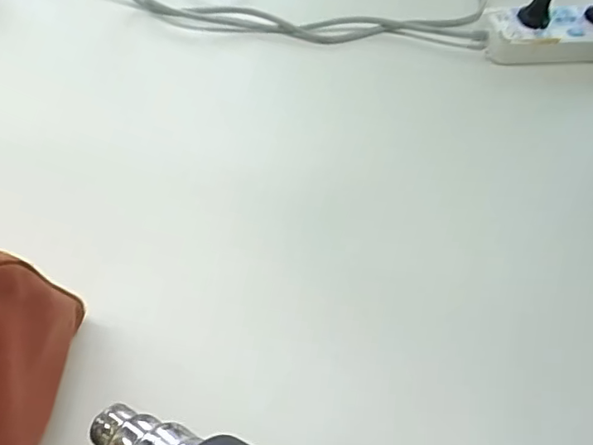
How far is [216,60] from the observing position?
56.9cm

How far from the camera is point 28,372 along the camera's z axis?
28.3 centimetres

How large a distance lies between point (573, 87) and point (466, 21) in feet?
0.456

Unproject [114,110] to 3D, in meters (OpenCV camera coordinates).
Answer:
(-0.189, -0.116, 0.550)

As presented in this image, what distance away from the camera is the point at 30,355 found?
0.283m

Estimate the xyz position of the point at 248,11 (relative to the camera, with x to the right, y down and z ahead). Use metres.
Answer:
(-0.052, -0.231, 0.582)

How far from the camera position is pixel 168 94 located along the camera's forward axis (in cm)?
56.6

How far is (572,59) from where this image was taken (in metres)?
0.574

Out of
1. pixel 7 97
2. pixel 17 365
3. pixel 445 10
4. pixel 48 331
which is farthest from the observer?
pixel 445 10

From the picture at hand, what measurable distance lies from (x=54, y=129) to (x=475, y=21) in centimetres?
46.2

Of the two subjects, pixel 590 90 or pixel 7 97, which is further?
pixel 590 90

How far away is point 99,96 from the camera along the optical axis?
54.0 cm

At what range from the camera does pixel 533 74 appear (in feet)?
1.865

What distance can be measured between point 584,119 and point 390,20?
0.228 metres

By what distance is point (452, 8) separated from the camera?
626mm

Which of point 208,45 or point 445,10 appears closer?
point 208,45

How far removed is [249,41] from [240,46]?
0.012 m

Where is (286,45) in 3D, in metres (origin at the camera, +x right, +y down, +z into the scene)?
(-0.012, -0.191, 0.577)

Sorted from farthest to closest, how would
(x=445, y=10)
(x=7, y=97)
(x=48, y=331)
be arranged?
(x=445, y=10) → (x=7, y=97) → (x=48, y=331)

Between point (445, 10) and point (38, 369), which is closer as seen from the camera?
point (38, 369)

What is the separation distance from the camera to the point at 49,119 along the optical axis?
1.692 feet

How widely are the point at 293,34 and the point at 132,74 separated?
17.5 cm

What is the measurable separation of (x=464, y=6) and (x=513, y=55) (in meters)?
0.108
